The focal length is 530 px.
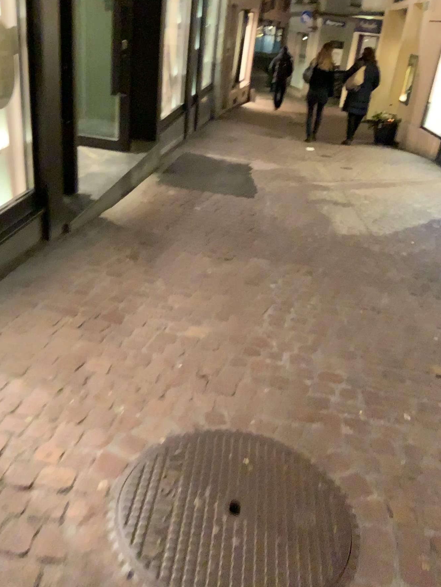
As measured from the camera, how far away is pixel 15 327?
7.86 ft

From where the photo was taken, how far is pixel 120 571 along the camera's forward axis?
53.4 inches

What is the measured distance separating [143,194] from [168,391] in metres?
2.99

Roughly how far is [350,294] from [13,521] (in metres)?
2.41

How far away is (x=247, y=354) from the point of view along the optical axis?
96.6 inches

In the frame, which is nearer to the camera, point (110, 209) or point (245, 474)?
point (245, 474)

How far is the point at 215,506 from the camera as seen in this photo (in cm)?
159

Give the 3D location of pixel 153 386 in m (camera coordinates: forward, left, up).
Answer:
(2.12, 0.27, -0.37)

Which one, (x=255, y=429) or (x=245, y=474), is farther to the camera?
(x=255, y=429)

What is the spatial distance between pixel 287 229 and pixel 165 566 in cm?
339

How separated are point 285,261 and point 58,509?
2.53 m

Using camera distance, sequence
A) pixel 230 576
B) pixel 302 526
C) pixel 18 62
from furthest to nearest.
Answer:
pixel 18 62 > pixel 302 526 > pixel 230 576

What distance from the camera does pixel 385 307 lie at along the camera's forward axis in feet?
10.6

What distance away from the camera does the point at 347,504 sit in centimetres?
166

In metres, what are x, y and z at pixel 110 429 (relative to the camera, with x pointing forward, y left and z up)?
(1.85, 0.38, -0.47)

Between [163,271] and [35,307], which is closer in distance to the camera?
[35,307]

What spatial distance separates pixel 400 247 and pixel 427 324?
60.5 inches

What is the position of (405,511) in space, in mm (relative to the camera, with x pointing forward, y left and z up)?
(1667, -578, -683)

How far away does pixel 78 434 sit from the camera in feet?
5.91

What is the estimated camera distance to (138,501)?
5.15 feet

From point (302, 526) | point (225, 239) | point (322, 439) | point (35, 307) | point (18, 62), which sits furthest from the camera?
point (225, 239)

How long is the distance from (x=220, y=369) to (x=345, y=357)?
66 cm

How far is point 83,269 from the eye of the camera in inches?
121
